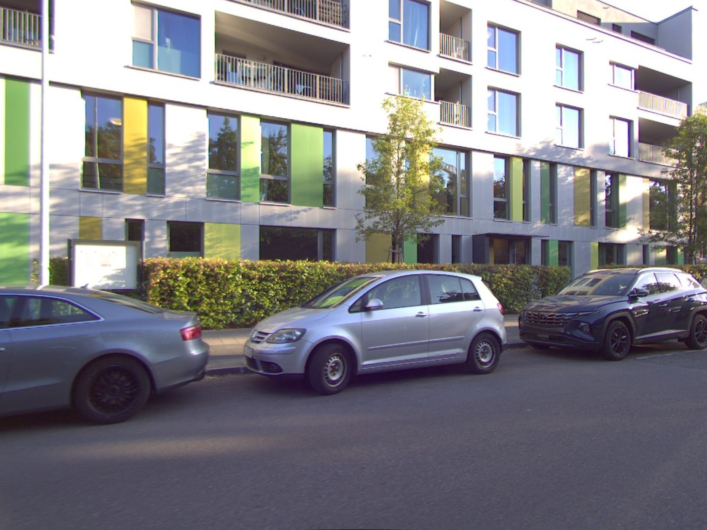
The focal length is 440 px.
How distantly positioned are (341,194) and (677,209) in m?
18.1

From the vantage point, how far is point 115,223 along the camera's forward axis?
536 inches

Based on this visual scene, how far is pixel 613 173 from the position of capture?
941 inches

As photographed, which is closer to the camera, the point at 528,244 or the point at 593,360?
the point at 593,360

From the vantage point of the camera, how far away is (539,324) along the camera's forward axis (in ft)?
26.5

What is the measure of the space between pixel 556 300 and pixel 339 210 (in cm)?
1002

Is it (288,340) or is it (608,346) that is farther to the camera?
(608,346)

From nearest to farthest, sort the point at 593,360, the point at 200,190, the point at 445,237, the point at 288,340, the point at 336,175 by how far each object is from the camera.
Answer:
the point at 288,340 < the point at 593,360 < the point at 200,190 < the point at 336,175 < the point at 445,237

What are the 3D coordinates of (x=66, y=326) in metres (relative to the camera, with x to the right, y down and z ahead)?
(-2.85, 0.59, 4.39)

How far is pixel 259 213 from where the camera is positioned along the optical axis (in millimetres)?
15480

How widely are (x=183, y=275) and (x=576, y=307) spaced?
9.06m

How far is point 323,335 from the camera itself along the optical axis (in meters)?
5.48

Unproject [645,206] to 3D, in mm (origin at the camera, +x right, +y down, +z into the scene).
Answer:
(16445, -3182, 24193)

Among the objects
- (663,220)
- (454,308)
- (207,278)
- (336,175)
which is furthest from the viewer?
(663,220)

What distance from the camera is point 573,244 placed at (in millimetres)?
22286

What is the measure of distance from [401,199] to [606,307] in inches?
283

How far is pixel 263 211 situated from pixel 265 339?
10.5 metres

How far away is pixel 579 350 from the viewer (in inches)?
327

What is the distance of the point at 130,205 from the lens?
1379 cm

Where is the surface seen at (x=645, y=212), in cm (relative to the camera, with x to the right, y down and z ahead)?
(1643, -283, 2419)

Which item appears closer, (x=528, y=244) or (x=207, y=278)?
(x=207, y=278)

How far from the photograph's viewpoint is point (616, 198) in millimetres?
23762

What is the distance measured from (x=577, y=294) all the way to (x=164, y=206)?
1221 cm
